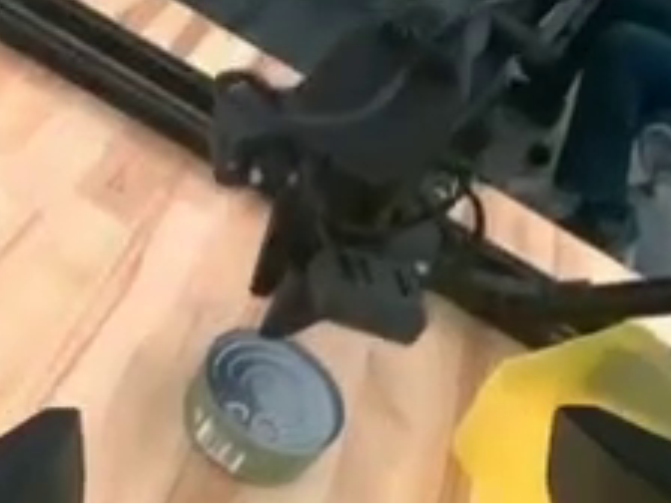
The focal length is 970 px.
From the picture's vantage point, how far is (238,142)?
17.93 inches

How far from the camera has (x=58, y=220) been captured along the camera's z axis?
600 millimetres

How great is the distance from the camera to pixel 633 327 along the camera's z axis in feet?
2.312

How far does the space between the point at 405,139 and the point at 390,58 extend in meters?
0.034

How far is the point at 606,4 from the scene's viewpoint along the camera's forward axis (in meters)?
2.412

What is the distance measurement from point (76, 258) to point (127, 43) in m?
0.232

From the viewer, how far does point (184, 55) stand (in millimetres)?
803

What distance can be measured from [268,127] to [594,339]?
0.331 meters

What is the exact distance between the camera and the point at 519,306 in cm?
74.0

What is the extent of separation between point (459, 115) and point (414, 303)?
10.5cm

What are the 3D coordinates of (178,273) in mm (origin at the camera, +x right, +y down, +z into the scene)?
(-103, 14, 620)

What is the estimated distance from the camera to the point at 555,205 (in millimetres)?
2501

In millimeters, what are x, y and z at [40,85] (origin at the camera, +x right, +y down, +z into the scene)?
(-215, -121, 688)

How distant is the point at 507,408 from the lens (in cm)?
59.4

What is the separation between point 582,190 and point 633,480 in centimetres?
239.3

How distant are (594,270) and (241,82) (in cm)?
49.5

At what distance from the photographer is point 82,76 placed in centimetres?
71.0

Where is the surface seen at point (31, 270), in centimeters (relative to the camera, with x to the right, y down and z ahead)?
(-18.0, 1.1, 55.8)
